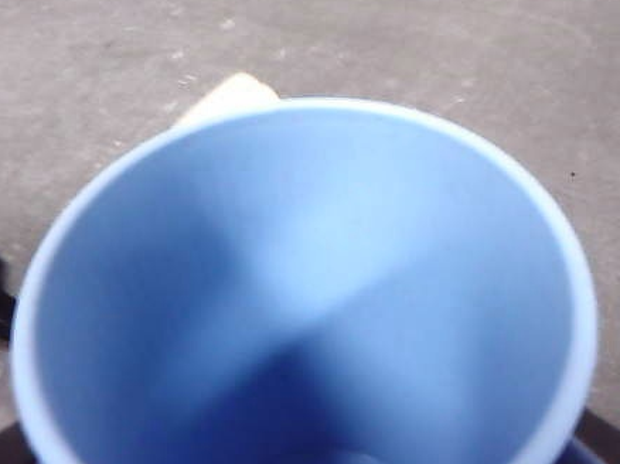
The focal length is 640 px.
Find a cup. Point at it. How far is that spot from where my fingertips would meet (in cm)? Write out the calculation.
Where the fingertips would meet: at (313, 371), depth ≈ 13.4 cm
Cup: at (307, 317), depth ≈ 13.7 cm
Forward = object depth − fingertip depth = 13.7 − 13.4 = 0.3 cm
Right of the fingertips ≈ -0.1 cm
Down from the fingertips ≈ -1.1 cm
Straight-line distance = √(forward² + right² + down²) = √(0.3² + (-0.1)² + (-1.1)²) = 1.1 cm
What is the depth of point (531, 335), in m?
0.090
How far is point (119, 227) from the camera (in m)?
0.100
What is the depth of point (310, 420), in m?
0.174
